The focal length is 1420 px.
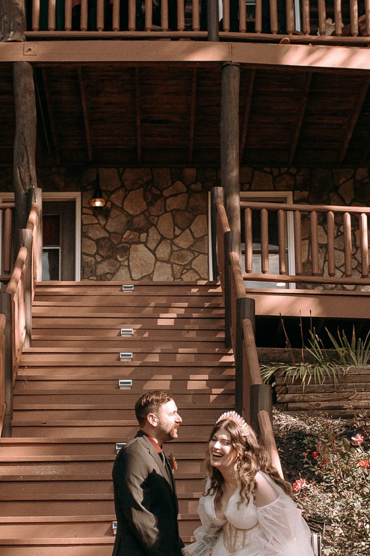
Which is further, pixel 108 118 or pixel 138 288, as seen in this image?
pixel 108 118

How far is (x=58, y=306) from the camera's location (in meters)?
13.1

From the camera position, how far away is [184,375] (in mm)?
11672

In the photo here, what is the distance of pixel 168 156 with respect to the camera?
17.2m

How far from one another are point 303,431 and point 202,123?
5494 mm

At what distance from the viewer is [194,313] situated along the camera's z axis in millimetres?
13010

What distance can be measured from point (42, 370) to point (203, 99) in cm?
516

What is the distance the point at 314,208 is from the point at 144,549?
7734 mm

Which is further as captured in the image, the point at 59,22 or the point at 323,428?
the point at 59,22

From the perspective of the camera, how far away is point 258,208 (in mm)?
14645

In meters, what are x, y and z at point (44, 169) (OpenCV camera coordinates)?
(-1.72, -1.33, 17.34)

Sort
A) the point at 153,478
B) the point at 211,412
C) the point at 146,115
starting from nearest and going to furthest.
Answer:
the point at 153,478 < the point at 211,412 < the point at 146,115

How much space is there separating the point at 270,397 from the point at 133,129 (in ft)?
23.2

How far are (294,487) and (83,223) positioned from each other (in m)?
7.60

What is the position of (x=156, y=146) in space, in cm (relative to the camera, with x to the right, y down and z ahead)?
(-34, -158, 1697)

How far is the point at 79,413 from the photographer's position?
11.1m

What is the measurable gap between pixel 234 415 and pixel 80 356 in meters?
4.89

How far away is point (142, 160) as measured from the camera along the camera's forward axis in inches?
678

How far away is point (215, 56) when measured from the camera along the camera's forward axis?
1471 centimetres

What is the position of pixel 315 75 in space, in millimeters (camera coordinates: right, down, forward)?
(1422, -2203, 15355)

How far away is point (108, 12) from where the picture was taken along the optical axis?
53.3 ft

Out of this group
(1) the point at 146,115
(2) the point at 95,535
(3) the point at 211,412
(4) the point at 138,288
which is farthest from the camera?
(1) the point at 146,115

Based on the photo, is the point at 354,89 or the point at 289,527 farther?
the point at 354,89
